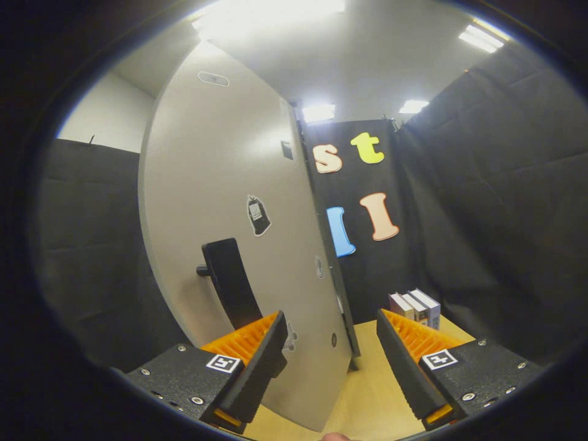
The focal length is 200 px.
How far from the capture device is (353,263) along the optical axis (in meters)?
1.087

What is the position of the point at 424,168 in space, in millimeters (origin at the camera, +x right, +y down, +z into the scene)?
(738, -362, 956)

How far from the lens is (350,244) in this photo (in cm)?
110.1

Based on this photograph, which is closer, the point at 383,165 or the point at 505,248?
the point at 505,248

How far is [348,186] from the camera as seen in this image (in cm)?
114.6

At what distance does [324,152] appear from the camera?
1.202m

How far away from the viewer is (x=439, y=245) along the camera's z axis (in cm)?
89.5

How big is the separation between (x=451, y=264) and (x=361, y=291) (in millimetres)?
553

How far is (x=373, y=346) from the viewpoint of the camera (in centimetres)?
52.9

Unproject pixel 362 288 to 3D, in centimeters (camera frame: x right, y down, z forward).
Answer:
(38.7, 45.7, 106.3)

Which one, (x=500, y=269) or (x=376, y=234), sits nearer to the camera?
(x=500, y=269)

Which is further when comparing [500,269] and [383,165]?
[383,165]

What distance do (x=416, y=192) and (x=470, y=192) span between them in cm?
40.8

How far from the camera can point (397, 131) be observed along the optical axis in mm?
1128

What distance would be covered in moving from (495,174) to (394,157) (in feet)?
2.445

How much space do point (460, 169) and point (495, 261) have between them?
50.9cm

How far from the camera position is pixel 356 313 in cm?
105.5
